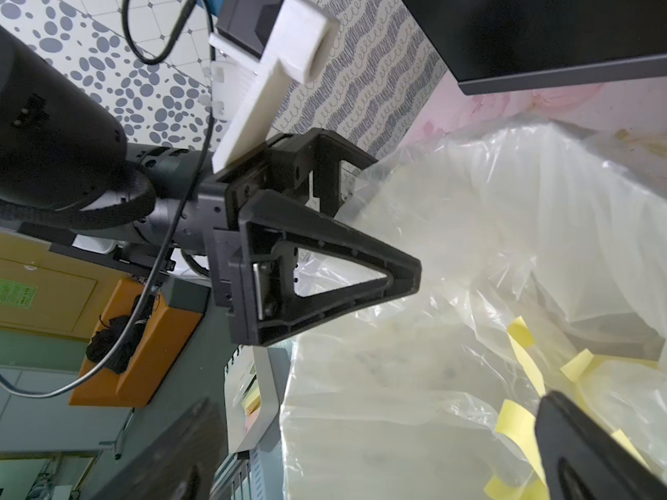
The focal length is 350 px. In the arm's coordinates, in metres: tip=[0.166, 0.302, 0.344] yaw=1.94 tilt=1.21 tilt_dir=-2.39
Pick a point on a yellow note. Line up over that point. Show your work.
Yellow note: pixel (522, 433)
Where the gripper would land: (659, 450)
Gap right in the image ≈ -0.006 m
Gap up in the image ≈ 0.001 m
Image right, in the arm's axes = (cos(yaw), sin(yaw)) = (cos(1.94), sin(1.94)) = (-0.361, 0.933)
Image up, in the arm's axes = (-sin(yaw), cos(yaw)) = (-0.933, -0.361)
Move = gap right * image right + gap up * image up = -0.006 * (-0.361, 0.933) + 0.001 * (-0.933, -0.361) = (0.001, -0.006) m
New position = tip + move = (0.166, 0.302) + (0.001, -0.006) = (0.167, 0.296) m
Length of the move = sqrt(0.001^2 + (-0.006)^2) = 0.006 m
Lined up already (within 0.02 m)? 0.006 < 0.02, so yes
